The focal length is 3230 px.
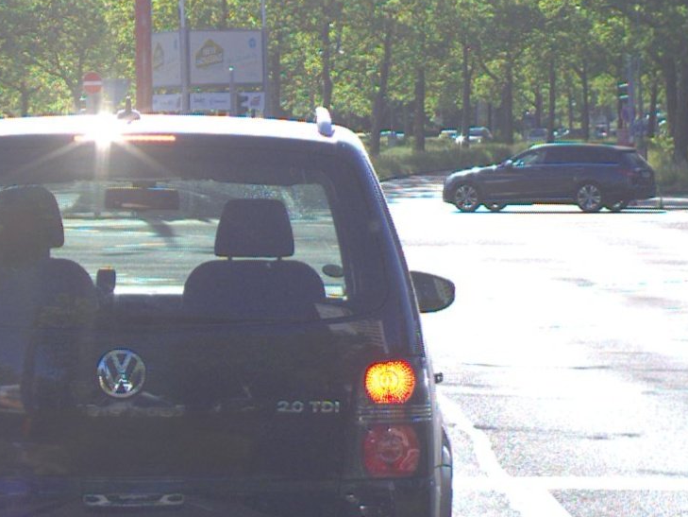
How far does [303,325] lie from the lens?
29.5 ft

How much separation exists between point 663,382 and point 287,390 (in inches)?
569

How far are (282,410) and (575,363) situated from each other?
17.0 metres

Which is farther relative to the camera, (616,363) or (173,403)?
(616,363)

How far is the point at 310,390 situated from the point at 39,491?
716mm

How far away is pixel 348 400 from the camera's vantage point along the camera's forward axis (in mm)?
8022

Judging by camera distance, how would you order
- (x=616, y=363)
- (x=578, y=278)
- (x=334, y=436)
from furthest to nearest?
1. (x=578, y=278)
2. (x=616, y=363)
3. (x=334, y=436)

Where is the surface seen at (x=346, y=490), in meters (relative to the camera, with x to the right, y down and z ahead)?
(0.01, 0.56, 7.93)

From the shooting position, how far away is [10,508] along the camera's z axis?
26.5 ft

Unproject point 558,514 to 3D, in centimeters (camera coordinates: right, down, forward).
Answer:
(93, 110, 1414)

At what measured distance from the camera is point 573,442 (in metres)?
17.5

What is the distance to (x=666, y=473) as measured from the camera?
15662 mm

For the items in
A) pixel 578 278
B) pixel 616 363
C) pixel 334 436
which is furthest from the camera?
pixel 578 278

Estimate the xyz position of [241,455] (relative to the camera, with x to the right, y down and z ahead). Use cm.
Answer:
(-26, 49, 810)

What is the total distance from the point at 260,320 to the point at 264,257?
0.16m

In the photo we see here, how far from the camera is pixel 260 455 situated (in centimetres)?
799

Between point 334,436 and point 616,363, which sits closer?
point 334,436

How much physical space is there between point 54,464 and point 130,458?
0.68ft

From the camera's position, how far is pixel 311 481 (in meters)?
7.98

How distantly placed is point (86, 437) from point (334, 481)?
2.05 ft

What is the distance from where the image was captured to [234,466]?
808 centimetres

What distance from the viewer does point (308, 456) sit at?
8107 mm
